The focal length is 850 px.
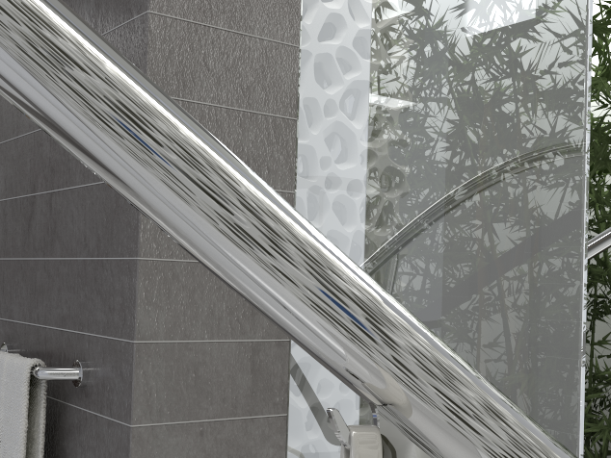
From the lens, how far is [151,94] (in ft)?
1.48

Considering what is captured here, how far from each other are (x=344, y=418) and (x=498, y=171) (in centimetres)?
66

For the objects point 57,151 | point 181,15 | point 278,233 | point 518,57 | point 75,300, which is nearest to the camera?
point 278,233

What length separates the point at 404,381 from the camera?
50cm

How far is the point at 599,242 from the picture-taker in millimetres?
2993

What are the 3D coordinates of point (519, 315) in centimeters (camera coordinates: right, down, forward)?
(48, 19, 193)

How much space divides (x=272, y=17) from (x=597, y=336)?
14.4ft

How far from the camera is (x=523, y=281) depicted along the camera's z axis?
6.37 feet

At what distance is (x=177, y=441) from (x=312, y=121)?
62 centimetres

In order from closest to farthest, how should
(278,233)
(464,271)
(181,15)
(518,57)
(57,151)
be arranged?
(278,233) → (181,15) → (57,151) → (464,271) → (518,57)

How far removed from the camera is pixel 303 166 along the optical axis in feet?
5.13

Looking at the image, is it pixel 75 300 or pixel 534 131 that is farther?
pixel 534 131

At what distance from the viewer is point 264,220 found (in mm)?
466

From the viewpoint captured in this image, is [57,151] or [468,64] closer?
[57,151]

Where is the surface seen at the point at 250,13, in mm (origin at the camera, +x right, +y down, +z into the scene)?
(-97, -376, 1499)

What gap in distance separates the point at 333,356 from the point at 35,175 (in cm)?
138

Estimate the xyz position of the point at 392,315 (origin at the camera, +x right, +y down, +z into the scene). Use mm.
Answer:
(50, 50, 498)

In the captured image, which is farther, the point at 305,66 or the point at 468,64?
the point at 468,64

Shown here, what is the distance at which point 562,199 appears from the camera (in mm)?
2034

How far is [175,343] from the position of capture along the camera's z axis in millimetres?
1387

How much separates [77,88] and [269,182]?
109 cm

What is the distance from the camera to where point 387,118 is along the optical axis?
1.70m

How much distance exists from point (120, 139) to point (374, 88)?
4.20 ft
